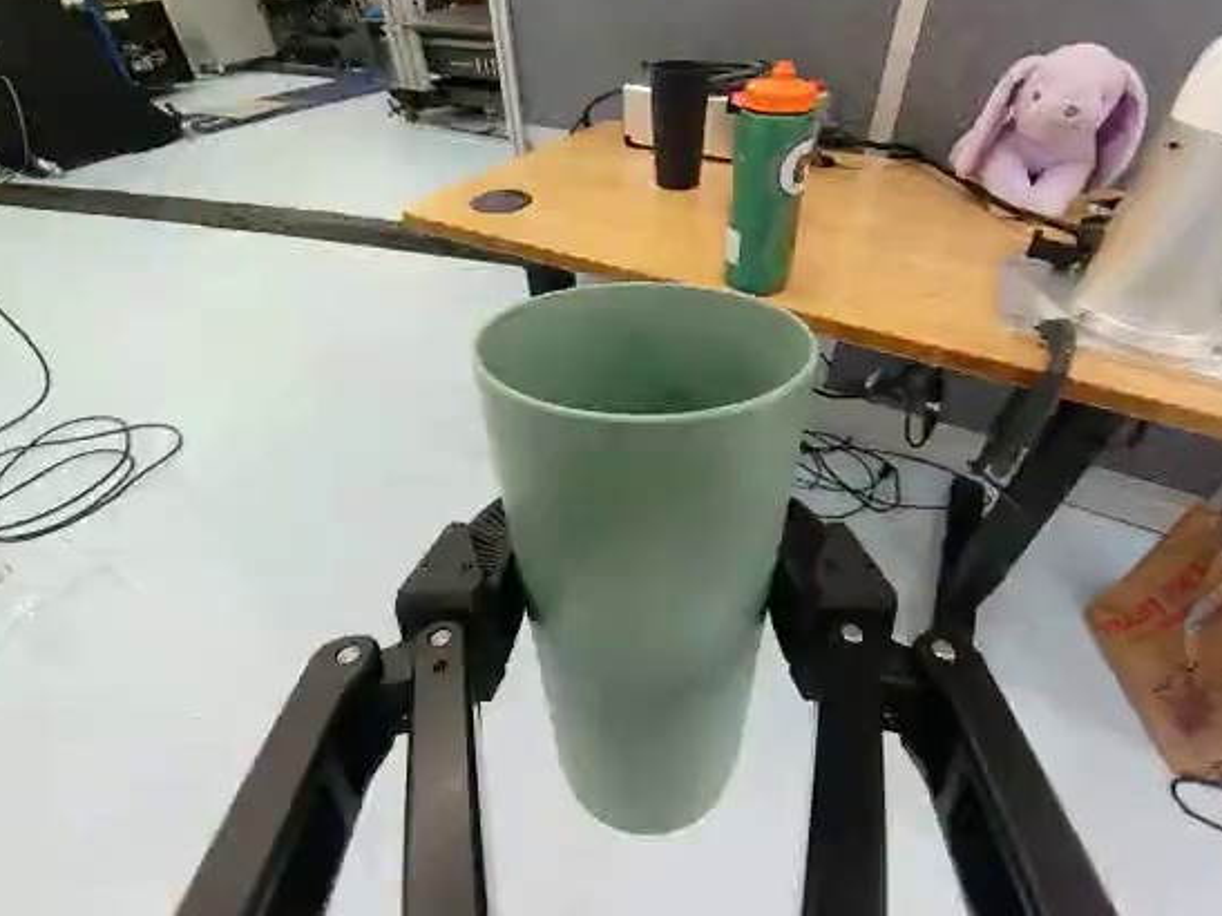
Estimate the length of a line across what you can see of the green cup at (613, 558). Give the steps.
Physical size ~ 16.3 cm
Edges: (576, 791), (657, 284)
Apparent size = sqrt((657 - 576)**2 + (791 - 284)**2) = 513 px
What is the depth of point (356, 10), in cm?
532.9
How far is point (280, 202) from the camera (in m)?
2.643
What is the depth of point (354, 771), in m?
0.113
